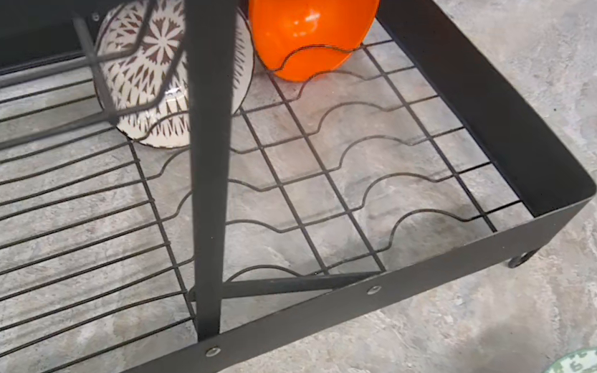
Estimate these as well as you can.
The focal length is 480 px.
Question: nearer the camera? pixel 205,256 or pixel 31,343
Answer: Pixel 205,256.

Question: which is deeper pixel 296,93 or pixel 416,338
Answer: Pixel 296,93.

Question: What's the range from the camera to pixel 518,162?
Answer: 368 mm.

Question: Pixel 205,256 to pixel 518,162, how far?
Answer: 272 mm.

